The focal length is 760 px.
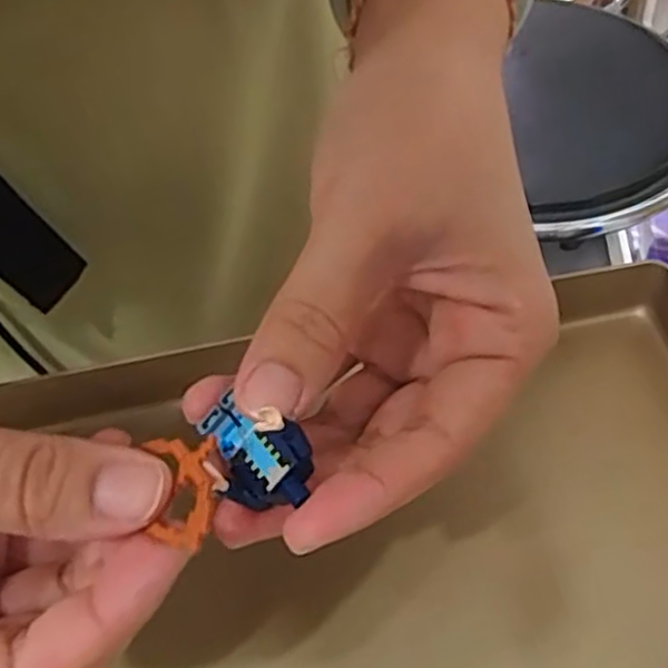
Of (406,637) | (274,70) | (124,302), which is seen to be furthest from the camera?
(124,302)

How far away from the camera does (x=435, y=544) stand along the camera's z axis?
245 millimetres

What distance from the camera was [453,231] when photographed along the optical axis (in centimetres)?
17.1

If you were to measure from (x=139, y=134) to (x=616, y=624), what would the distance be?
28.7cm

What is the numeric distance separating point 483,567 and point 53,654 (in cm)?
13.6

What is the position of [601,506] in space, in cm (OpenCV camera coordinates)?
(9.3, 6.0, 24.9)

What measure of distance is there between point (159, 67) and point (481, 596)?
25.6 cm

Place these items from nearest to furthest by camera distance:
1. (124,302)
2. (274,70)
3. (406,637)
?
1. (406,637)
2. (274,70)
3. (124,302)

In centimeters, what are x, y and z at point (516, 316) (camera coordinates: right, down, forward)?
(4.3, -0.4, 17.1)

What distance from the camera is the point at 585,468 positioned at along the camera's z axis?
261 millimetres

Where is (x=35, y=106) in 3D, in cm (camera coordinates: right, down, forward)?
(-11.9, -9.3, 33.6)

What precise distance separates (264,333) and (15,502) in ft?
0.191

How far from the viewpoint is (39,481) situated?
153 millimetres

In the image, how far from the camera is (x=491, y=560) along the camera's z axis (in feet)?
0.786

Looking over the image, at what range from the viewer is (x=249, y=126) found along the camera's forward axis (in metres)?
0.387

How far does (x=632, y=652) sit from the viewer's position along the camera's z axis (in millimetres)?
216

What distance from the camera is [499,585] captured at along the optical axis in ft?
0.766

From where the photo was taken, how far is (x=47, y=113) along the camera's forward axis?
34.0 cm

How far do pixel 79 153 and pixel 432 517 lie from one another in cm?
22.8

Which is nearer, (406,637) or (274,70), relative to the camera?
(406,637)

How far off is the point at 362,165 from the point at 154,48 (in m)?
0.205
